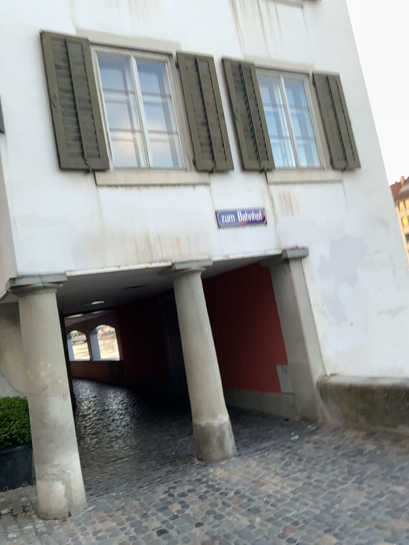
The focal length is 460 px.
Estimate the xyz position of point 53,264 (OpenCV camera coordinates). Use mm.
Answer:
(-1473, -26, 4465)

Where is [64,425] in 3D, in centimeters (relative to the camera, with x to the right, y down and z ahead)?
(-131, 149, 427)

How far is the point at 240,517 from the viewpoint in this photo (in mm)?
3500

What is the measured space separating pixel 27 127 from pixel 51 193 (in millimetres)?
683

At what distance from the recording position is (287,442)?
4.95 metres

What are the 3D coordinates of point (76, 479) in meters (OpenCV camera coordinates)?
(-1.17, 1.96, 4.20)

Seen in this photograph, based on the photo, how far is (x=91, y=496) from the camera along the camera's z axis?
4332 mm

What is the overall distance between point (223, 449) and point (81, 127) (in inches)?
145

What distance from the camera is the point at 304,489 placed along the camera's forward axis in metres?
3.77

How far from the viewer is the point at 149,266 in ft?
16.2

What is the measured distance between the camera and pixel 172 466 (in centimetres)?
480

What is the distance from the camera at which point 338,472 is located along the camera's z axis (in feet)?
13.1

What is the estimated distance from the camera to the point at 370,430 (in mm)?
4969

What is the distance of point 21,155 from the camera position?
4.49 meters

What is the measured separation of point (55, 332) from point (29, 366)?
1.26 feet
